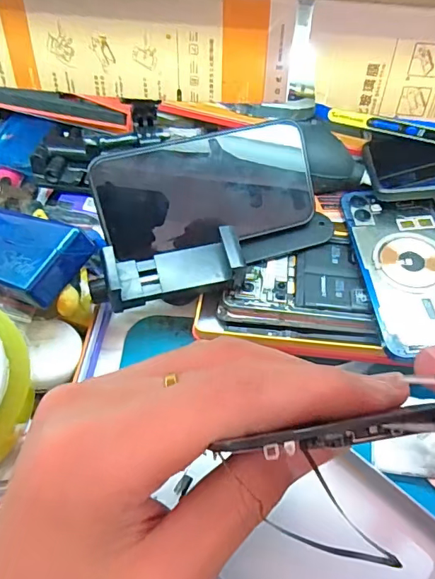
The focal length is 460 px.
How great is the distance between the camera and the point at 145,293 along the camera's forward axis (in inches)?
11.55

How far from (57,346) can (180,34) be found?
19.0 cm

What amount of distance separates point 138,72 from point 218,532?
19.3 cm

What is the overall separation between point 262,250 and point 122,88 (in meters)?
0.146

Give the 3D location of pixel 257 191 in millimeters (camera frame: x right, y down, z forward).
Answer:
(28, -67, 323)

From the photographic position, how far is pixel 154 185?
0.304 metres

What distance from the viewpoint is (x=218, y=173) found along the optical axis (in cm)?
31.5

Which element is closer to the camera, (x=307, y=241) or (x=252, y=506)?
(x=252, y=506)

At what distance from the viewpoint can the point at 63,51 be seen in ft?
0.711

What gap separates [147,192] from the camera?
0.995ft

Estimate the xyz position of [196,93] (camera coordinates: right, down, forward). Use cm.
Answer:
(-0.9, -9.1, 22.1)

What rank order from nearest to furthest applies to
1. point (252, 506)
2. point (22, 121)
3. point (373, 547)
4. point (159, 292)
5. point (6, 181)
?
point (252, 506), point (373, 547), point (159, 292), point (6, 181), point (22, 121)

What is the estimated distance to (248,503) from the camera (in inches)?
5.22

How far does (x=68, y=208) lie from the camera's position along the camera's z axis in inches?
14.28

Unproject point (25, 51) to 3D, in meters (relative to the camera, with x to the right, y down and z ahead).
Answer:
(-0.086, -0.107, 0.220)

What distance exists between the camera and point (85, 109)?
39.1 cm

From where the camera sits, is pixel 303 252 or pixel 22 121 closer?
pixel 303 252

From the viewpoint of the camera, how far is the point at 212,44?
20.8 cm

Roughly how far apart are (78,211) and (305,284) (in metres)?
0.180

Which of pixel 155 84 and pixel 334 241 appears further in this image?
pixel 334 241

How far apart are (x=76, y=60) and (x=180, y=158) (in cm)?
10.0

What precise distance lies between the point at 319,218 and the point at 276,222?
37 millimetres

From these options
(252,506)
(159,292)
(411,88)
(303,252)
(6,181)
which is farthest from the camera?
(6,181)
